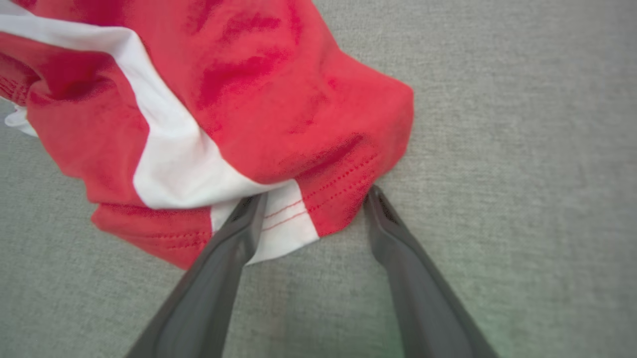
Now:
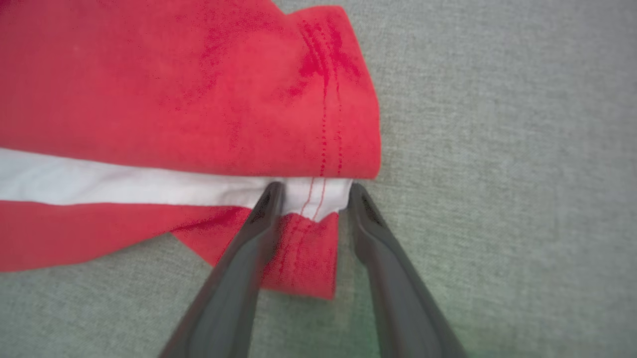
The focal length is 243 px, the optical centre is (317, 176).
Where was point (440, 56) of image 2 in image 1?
[434, 47]
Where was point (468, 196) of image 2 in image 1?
[484, 156]
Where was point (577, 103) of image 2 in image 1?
[572, 65]
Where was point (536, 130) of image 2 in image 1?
[538, 92]
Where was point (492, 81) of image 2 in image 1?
[486, 59]
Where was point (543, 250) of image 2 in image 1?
[574, 197]
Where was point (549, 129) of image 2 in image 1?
[551, 90]
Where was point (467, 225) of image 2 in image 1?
[488, 182]
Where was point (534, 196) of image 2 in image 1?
[551, 148]
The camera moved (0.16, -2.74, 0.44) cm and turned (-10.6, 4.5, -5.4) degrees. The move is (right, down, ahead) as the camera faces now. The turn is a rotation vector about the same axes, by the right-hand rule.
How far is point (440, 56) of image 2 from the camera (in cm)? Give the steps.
In image 1: (434, 47)
Lens distortion: small
Corrected for the turn = (434, 47) rotated by (10.6, -4.5, 5.4) degrees = (438, 1)
Disparity in y = 1 − 56 = -55 px
Pixels from centre = 1 − 176 = -175 px
Depth = (focal length × move down − pixels from centre × move ahead) / disparity = (243 × (-2.74) − (-175) × 0.44) / (-55) = (-665.82 − (-77)) / (-55) = -588.82 / (-55) = 10.7 cm
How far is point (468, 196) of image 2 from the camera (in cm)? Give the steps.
In image 1: (484, 156)
Lens distortion: small
Corrected for the turn = (484, 156) rotated by (10.6, -4.5, 5.4) degrees = (464, 127)
Disparity in y = 127 − 196 = -69 px
Pixels from centre = 127 − 176 = -49 px
Depth = (focal length × move down − pixels from centre × move ahead) / disparity = (243 × (-2.74) − (-49) × 0.44) / (-69) = (-665.82 − (-21.56)) / (-69) = -644.26 / (-69) = 9.3 cm
